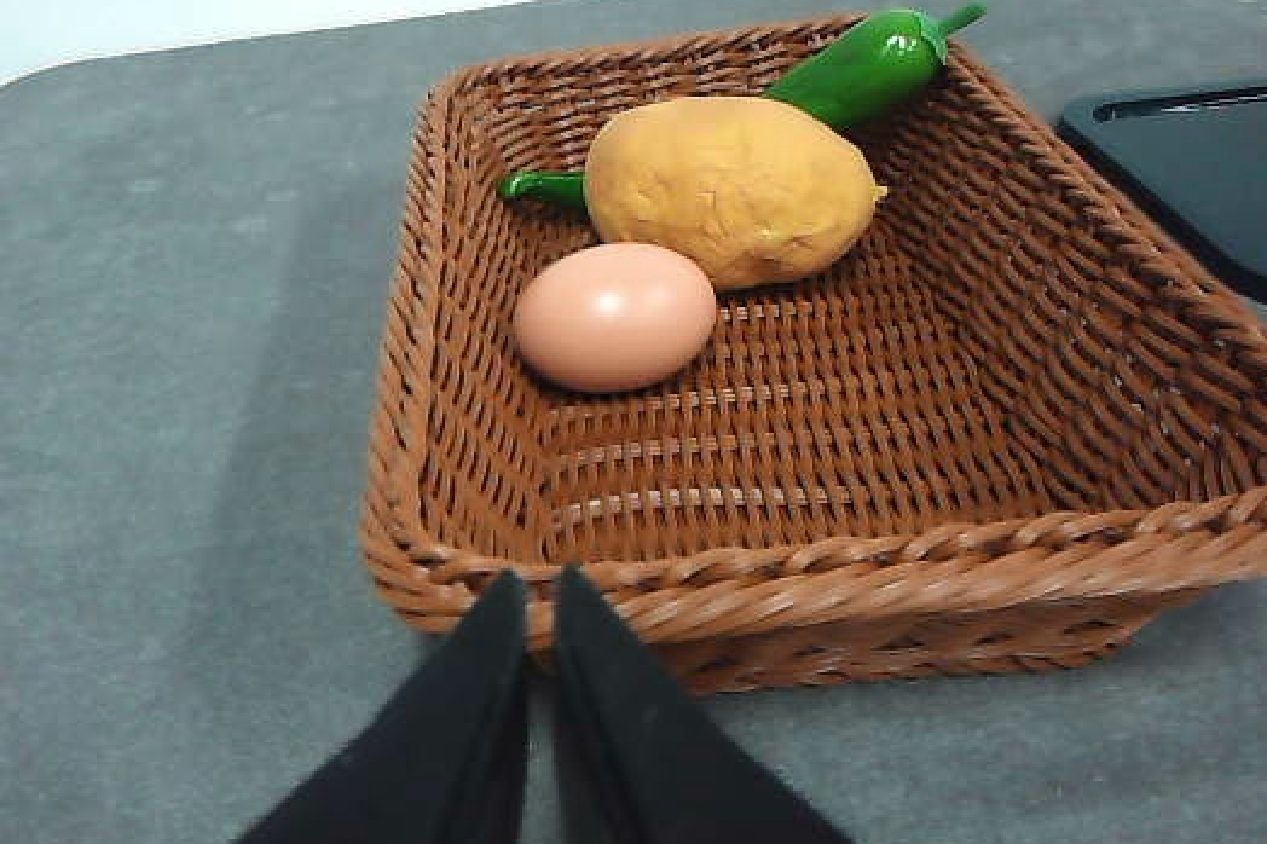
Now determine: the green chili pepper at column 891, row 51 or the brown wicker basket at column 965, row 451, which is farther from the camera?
The farther one is the green chili pepper.
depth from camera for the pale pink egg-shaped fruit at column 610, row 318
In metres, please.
I'd say 0.307m.
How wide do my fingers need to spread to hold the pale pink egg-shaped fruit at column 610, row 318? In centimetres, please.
I'd estimate 5.9cm.
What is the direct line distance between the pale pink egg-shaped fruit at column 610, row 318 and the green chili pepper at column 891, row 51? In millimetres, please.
Around 152mm.
